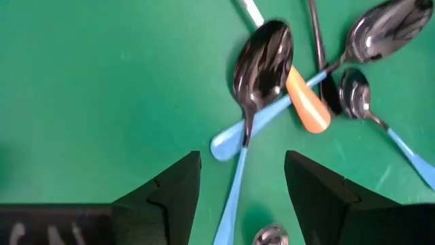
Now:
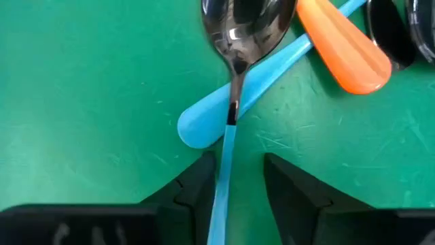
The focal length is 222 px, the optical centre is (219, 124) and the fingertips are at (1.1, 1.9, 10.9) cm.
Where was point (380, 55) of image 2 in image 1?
[326, 114]
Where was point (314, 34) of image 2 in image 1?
[293, 96]
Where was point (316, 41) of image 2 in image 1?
[294, 100]
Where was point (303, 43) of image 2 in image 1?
[287, 101]
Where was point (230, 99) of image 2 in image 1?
[245, 130]
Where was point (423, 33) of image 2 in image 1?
[345, 102]
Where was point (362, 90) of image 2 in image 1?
[316, 130]
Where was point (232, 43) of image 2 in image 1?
[249, 96]
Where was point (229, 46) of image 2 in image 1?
[248, 97]
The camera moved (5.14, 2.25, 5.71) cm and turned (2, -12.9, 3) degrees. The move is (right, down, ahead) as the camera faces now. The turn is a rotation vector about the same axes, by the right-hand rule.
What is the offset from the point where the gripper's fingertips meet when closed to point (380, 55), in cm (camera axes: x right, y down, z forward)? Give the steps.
Same point in image 1: (326, 114)
Lens distortion: small
Corrected for the turn = (326, 114) rotated by (-2, 12.9, -3) degrees = (396, 113)
Disparity in y = 113 - 55 = 58 px
Pixels from centre = 113 - 124 = -11 px
Depth = (focal length * move down - pixels from centre * move ahead) / disparity = (222 * 2.25 - (-11) * 5.71) / 58 = (499.5 - (-62.81)) / 58 = 562.31 / 58 = 9.7 cm
Right of the camera = (x - centre x) * depth / focal length = (380 - 219) * 9.7 / 222 = 7.0 cm
Down from the camera = (y - centre y) * depth / focal length = (55 - 124) * 9.7 / 222 = -3.0 cm
From the fingertips = (right, down, depth) - fingertips = (7.0, -3.0, 9.7) - (1.1, 1.9, 10.9) = (5.9, -4.9, -1.2) cm
Is that point where the fingertips would close? no
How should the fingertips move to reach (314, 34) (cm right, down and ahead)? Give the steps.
Same point in image 1: (293, 96)
Lens distortion: small
Corrected for the turn = (293, 96) rotated by (-2, 12.9, -3) degrees = (352, 96)
Disparity in y = 96 - 34 = 62 px
Pixels from centre = 96 - 124 = -28 px
Depth = (focal length * move down - pixels from centre * move ahead) / disparity = (222 * 2.25 - (-28) * 5.71) / 62 = (499.5 - (-159.88)) / 62 = 659.38 / 62 = 10.6 cm
Right of the camera = (x - centre x) * depth / focal length = (314 - 219) * 10.6 / 222 = 4.5 cm
Down from the camera = (y - centre y) * depth / focal length = (34 - 124) * 10.6 / 222 = -4.3 cm
From the fingertips = (right, down, depth) - fingertips = (4.5, -4.3, 10.6) - (1.1, 1.9, 10.9) = (3.4, -6.2, -0.3) cm
Is that point where the fingertips would close? no
